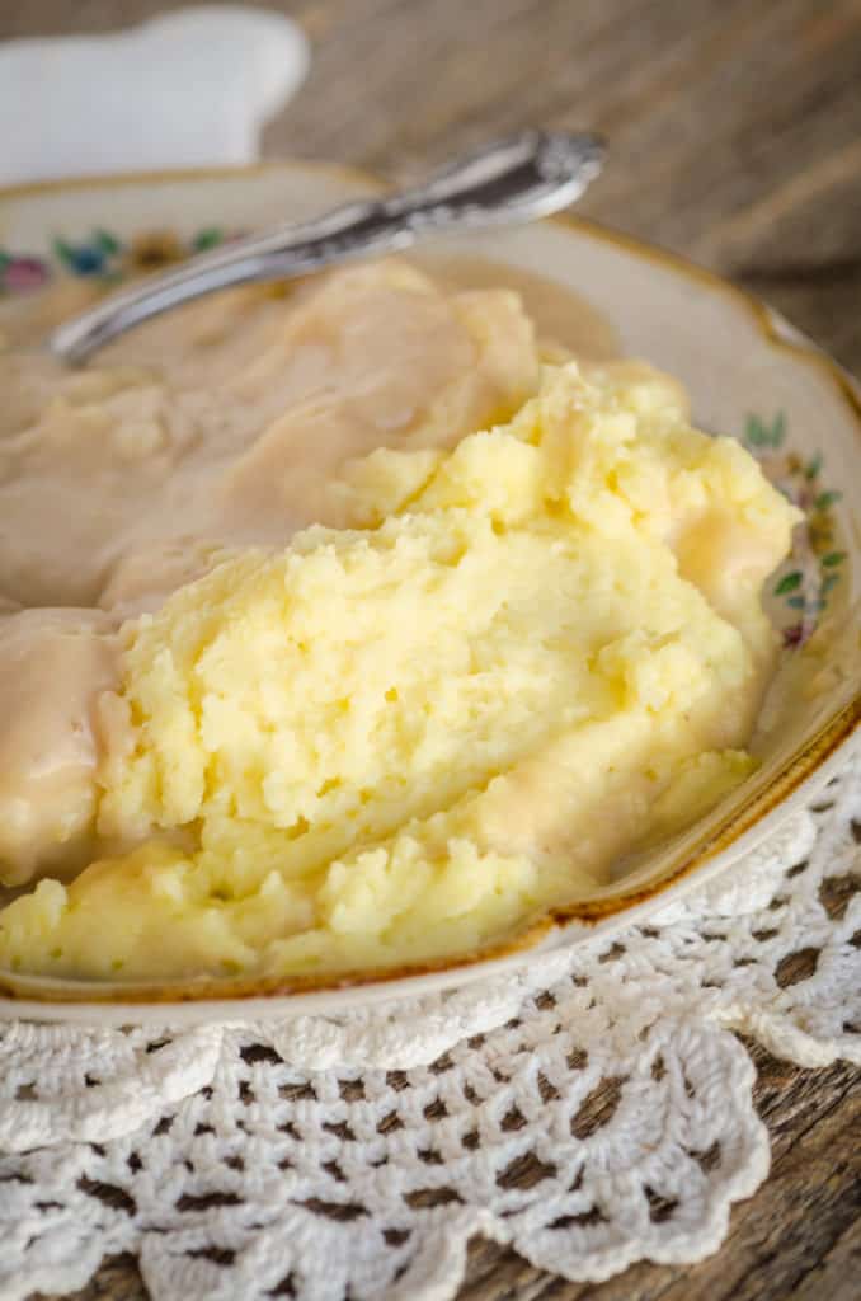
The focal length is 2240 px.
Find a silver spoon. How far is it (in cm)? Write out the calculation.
Position in the image: (365, 229)
Opposite edges: (52, 334), (602, 148)
Size in the image = √((602 - 52)² + (334 - 148)²) = 581 px
Real size ≈ 11.5 cm
Depth = focal length × real size / size in the image = 2240 × 11.5 / 581 = 44.3 cm
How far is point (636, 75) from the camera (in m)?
0.563
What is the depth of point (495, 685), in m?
0.350
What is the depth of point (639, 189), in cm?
52.5
